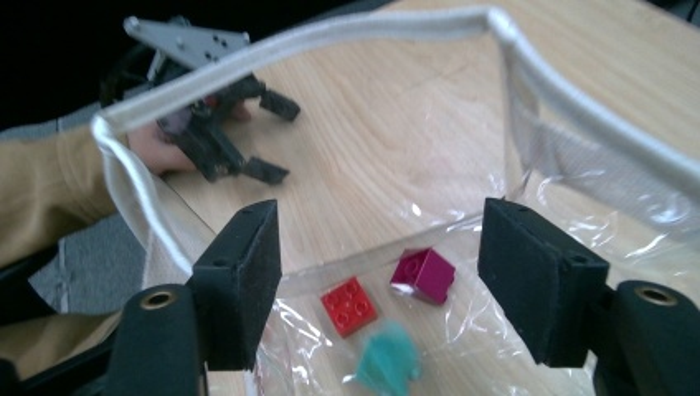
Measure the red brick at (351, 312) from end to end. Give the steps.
Physical span: about 3.4 cm
Endpoints: (336, 287), (361, 328)
Span in the image = sqrt((361 - 336)^2 + (328 - 287)^2) = 48 px
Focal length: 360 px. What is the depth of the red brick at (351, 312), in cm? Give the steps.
Depth = focal length * physical span / span in the image = 360 * 3.4 / 48 = 25.5 cm
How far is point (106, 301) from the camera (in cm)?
104.5
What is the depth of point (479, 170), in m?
0.327
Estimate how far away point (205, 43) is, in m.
0.268
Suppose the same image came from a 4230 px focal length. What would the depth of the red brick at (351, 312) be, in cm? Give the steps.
Depth = focal length * physical span / span in the image = 4230 * 3.4 / 48 = 299.6 cm
